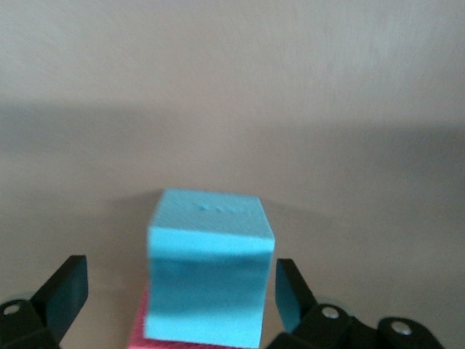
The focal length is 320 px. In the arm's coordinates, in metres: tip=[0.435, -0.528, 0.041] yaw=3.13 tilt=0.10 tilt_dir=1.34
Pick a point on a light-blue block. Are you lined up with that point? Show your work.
Light-blue block: at (211, 241)
Going straight down, the gripper lands at: (182, 275)
Error right in the picture ≈ 0.015 m
Error up in the picture ≈ 0.022 m
Picture right, in the arm's axes = (cos(yaw), sin(yaw)) = (cos(3.13), sin(3.13)) = (-1.000, 0.012)
Picture up, in the arm's axes = (-sin(yaw), cos(yaw)) = (-0.012, -1.000)
Move = error right × picture right + error up × picture up = 0.015 × (-1.000, 0.012) + 0.022 × (-0.012, -1.000) = (-0.015, -0.022) m
Goal = tip + move = (0.435, -0.528) + (-0.015, -0.022) = (0.420, -0.550) m
Distance to move = √((-0.015)² + (-0.022)²) = 0.027 m
Lined up (within 0.02 m)? 0.027 ≥ 0.02, so no
